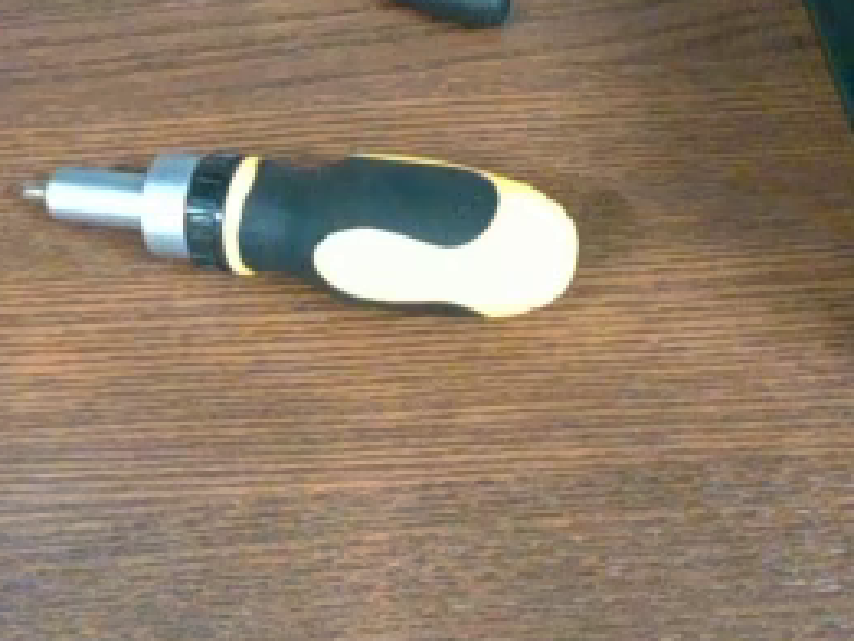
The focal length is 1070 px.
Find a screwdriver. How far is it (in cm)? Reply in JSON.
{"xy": [413, 233], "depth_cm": 19.7}
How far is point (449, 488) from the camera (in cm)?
20.4
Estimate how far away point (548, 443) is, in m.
0.207
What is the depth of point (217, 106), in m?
0.252
